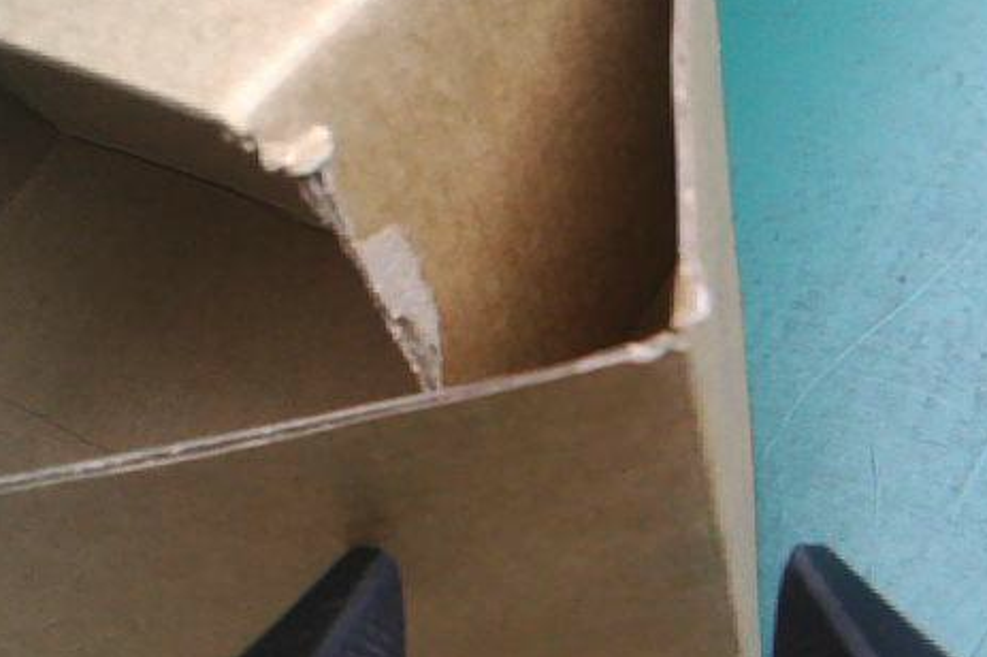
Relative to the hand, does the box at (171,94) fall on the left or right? Going by the photo, left.
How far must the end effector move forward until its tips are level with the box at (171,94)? About 1.3 centimeters along the axis.
